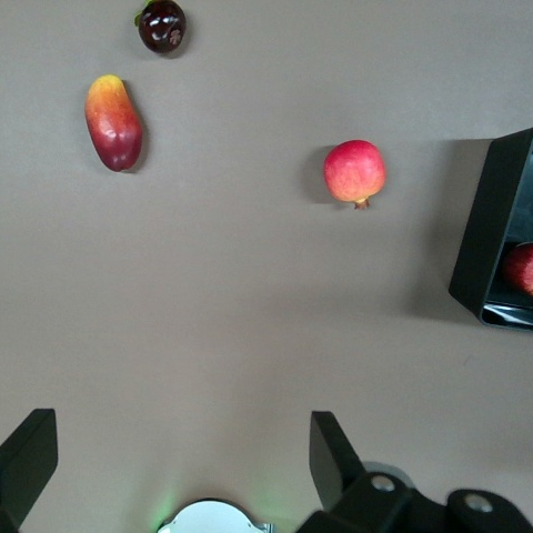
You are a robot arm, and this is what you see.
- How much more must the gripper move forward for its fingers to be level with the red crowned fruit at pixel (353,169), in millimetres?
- 373 mm.
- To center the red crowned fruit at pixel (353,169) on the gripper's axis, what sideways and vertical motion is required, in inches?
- Move the gripper 7.3 in right and 6.1 in up.
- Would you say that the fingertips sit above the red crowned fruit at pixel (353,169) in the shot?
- No.
